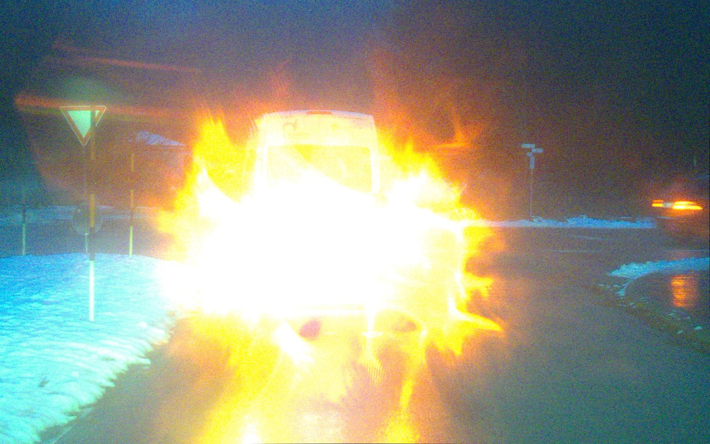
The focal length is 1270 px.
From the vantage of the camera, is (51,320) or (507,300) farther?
(507,300)

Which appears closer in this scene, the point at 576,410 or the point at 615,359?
the point at 576,410

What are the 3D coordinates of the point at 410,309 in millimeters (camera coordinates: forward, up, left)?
(11064, -796, -506)

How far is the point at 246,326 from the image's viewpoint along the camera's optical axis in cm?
1108

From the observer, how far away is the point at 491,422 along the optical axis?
857cm

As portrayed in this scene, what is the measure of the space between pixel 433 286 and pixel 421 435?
339 cm

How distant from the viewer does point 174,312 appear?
46.4ft

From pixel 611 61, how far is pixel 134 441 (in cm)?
5188

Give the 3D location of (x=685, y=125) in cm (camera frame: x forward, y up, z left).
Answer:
(5495, 394, -1442)

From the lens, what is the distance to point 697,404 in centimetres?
930

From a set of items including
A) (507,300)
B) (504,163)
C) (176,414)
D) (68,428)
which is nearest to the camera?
(68,428)

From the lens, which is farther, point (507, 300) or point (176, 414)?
point (507, 300)

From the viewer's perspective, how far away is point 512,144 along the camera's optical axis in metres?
60.6

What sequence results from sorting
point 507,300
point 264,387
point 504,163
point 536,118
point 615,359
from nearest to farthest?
1. point 264,387
2. point 615,359
3. point 507,300
4. point 536,118
5. point 504,163

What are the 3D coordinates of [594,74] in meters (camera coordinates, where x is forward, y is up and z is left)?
(57.00, 6.40, -10.88)

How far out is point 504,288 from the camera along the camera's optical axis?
19.8 m

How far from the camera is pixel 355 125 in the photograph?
749 inches

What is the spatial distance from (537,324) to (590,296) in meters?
3.99

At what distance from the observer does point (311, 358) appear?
11.1 metres

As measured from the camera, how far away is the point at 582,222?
43.6 m

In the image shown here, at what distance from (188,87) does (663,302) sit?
1041 cm

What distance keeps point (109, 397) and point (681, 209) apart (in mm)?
23772

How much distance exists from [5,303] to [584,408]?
723 centimetres
